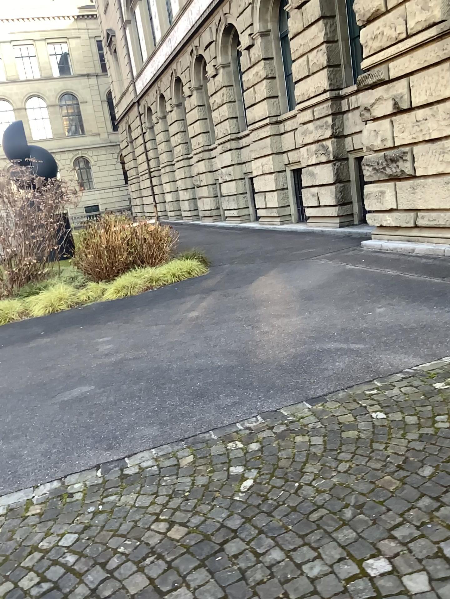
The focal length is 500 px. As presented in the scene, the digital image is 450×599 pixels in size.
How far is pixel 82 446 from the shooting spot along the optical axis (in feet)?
11.2

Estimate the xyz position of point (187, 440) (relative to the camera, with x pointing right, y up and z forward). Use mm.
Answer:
(-236, -956, 3264)

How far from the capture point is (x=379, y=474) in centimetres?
254

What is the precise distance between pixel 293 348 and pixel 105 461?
2073 millimetres

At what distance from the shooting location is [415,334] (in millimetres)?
4402

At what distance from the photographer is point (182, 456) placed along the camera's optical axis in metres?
3.06

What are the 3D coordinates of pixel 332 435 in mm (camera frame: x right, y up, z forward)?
(650, -851, 3000)

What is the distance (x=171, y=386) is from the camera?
4.23 m

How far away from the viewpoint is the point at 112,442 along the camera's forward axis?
3.40m

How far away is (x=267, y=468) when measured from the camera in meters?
2.78

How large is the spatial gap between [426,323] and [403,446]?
7.07 feet

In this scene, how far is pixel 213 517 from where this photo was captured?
2.44m

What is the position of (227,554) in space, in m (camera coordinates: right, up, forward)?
(0.02, -1.14, 2.19)

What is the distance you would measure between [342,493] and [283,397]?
1.23m

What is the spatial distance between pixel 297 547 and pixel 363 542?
27 cm

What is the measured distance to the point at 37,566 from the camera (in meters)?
2.30

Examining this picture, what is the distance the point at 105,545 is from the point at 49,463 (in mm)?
1052
